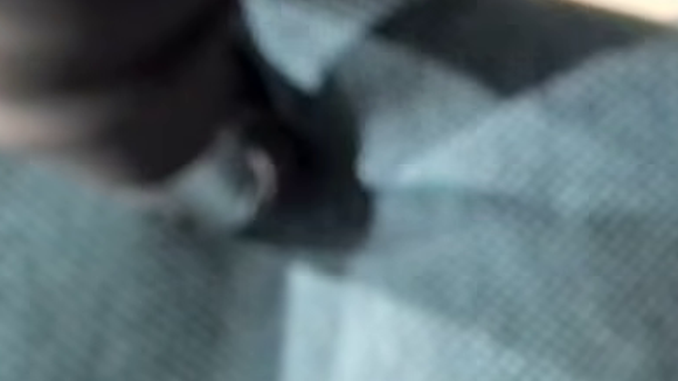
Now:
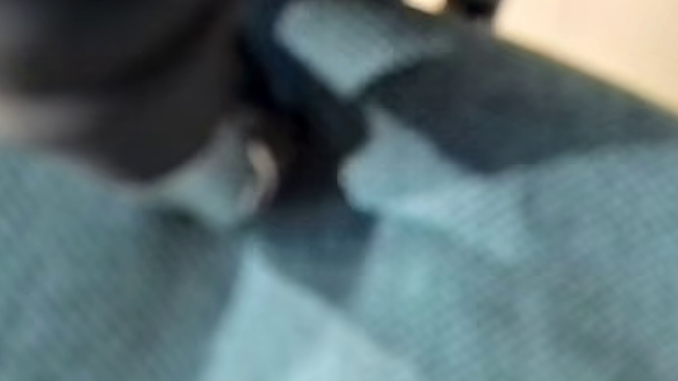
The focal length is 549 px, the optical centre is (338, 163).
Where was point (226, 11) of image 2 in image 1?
on the gripper
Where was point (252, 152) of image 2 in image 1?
on the gripper
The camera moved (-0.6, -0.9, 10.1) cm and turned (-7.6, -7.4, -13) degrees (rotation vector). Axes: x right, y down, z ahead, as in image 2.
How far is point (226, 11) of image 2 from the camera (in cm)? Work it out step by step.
Match in image 1: it moves with the camera, so can't triangulate
Estimated depth: about 6.3 cm
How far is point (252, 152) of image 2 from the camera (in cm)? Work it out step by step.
Match in image 1: it moves with the camera, so can't triangulate
Estimated depth: about 8.2 cm
